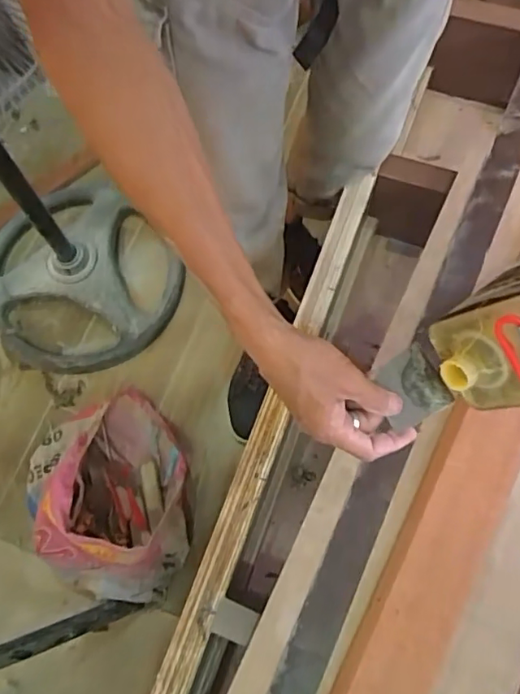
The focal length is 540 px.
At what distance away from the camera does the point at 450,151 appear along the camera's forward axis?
931 mm

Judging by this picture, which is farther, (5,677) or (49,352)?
(49,352)

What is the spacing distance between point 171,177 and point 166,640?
836 mm

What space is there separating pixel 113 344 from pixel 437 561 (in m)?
0.74

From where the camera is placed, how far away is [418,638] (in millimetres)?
530

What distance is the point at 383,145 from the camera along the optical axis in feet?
2.22

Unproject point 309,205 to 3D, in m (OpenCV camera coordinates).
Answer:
(0.079, -0.229, 0.872)

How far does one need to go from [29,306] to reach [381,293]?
2.320 ft

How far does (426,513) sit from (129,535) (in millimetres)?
530

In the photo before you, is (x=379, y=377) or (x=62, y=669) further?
(x=62, y=669)

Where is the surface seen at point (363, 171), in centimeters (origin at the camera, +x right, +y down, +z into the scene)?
(13.8, -23.4, 72.1)

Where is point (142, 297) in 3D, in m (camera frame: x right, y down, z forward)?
(-0.233, -0.097, 1.072)

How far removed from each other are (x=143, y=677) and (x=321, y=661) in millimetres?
532

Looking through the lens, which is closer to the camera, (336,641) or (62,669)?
(336,641)

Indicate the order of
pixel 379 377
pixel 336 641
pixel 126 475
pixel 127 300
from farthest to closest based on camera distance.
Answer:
1. pixel 127 300
2. pixel 126 475
3. pixel 336 641
4. pixel 379 377

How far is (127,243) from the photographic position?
112.2cm

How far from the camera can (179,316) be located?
1090mm

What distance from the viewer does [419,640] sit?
0.53m

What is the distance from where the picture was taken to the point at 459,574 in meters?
0.55

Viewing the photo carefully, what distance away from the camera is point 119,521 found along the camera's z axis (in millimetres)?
910

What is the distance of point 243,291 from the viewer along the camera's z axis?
1.285 ft

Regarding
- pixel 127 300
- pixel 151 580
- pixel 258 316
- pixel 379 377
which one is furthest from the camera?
pixel 127 300

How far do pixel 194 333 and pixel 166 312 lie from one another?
0.07 metres
